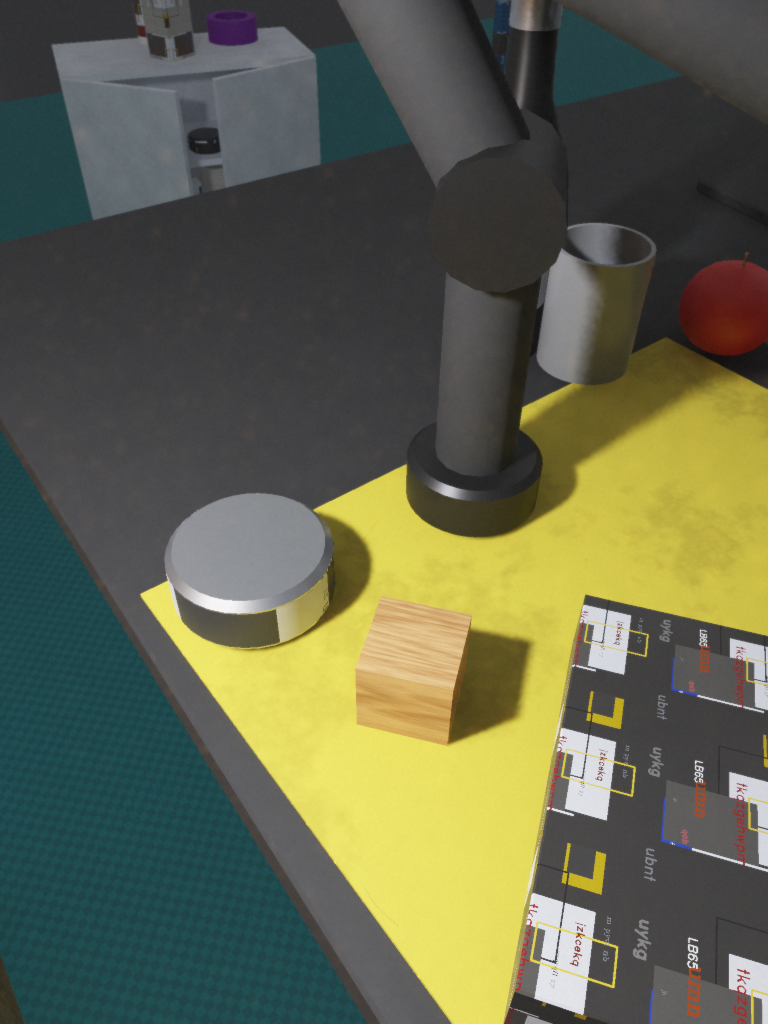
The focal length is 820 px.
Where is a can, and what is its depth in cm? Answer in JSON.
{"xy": [251, 570], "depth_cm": 40.1}
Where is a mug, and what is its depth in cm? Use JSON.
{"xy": [595, 303], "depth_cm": 54.2}
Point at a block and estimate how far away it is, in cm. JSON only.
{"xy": [412, 670], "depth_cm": 34.9}
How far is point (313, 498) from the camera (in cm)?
49.6
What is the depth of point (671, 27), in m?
0.302
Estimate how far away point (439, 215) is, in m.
0.350
